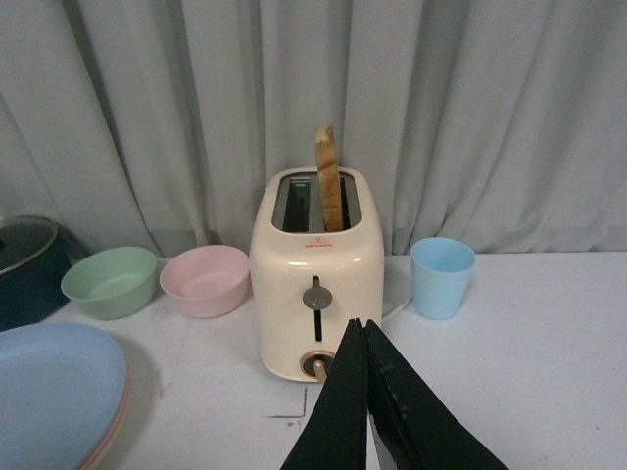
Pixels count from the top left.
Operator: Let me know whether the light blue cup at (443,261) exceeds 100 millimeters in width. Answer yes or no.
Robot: no
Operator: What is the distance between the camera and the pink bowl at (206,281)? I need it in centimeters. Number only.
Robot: 57
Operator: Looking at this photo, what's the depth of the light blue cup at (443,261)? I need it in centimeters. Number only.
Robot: 51
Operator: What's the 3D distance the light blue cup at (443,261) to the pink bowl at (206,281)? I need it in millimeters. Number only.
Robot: 333
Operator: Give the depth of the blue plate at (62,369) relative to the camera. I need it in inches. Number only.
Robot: 17
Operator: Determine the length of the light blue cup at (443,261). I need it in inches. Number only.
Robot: 4
